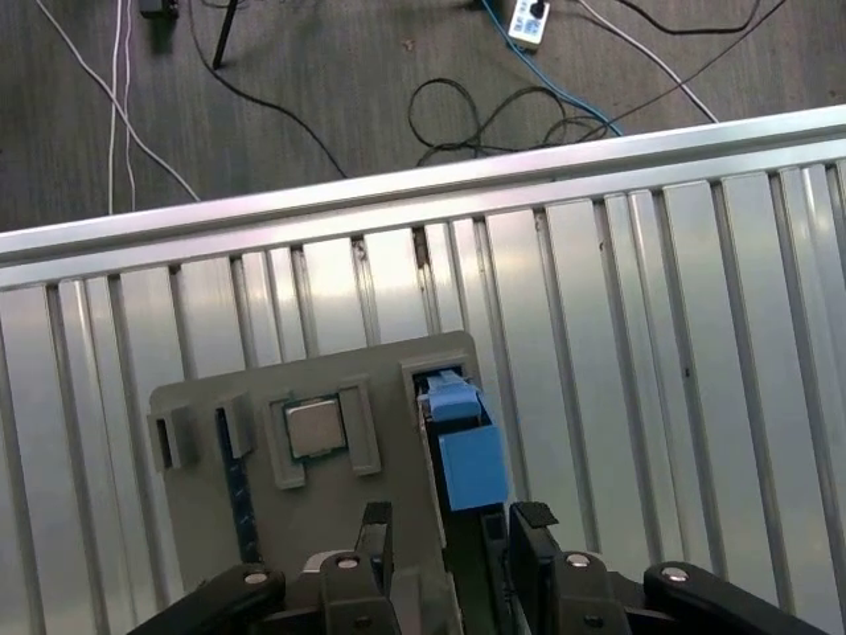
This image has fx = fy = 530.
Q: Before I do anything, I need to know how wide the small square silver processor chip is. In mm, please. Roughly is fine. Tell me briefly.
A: About 32mm, judging by the image.
